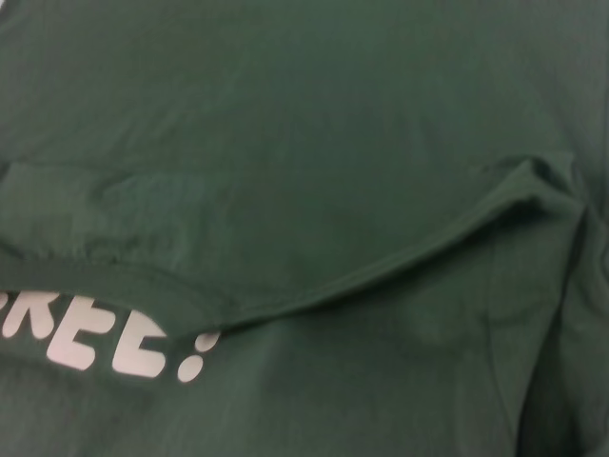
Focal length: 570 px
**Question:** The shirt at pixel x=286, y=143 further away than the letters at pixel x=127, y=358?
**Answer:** Yep

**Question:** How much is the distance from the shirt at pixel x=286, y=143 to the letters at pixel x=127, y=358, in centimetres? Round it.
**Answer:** 15 cm or so.

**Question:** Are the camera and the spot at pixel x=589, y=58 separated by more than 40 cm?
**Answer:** Nope

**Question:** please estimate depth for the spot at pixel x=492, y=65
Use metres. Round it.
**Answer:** Looks like 0.33 m.

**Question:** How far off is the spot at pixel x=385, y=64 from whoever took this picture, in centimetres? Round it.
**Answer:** The spot at pixel x=385, y=64 sits about 35 cm away.

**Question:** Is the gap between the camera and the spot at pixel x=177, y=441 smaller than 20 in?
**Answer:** Yep

